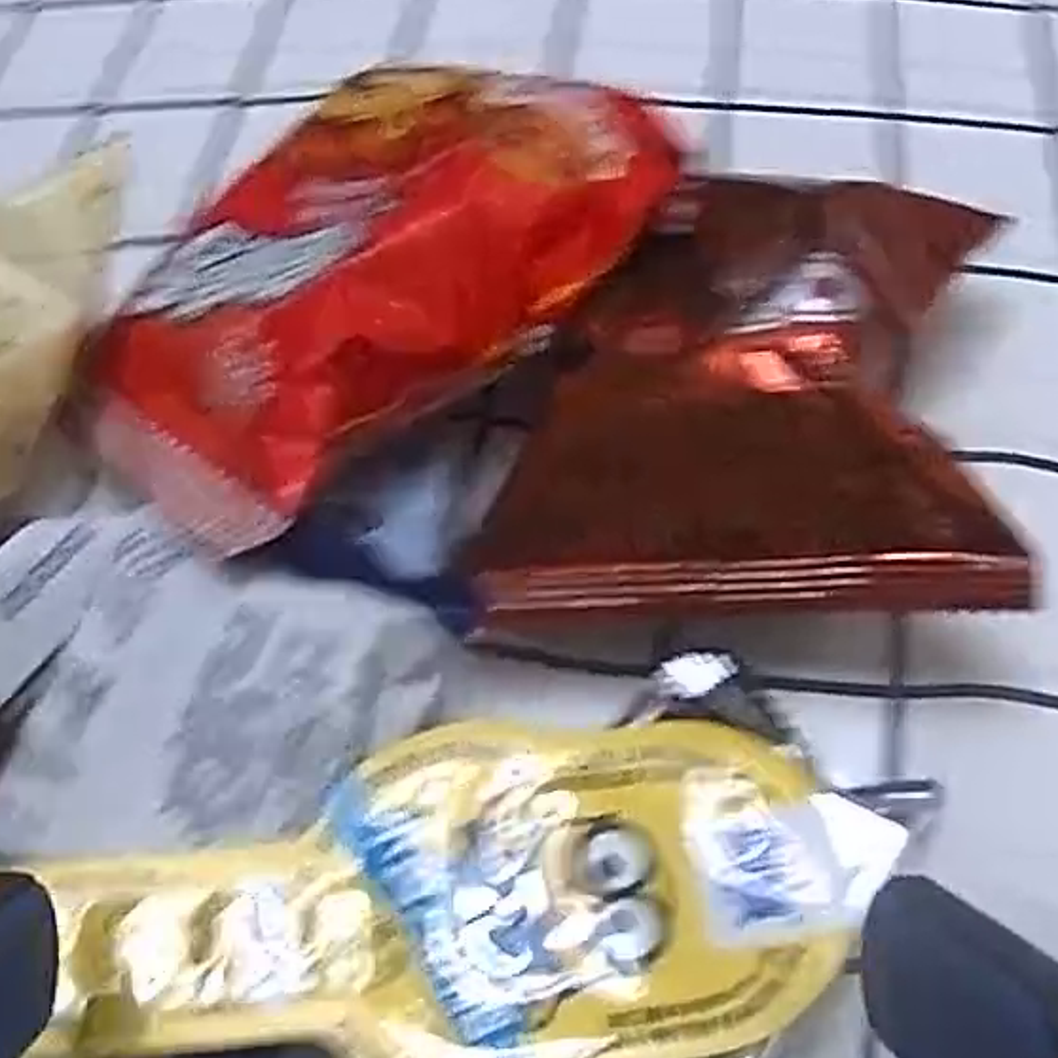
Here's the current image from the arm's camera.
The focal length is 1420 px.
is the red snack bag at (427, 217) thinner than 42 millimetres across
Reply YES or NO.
NO.
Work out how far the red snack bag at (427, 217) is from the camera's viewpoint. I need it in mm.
214
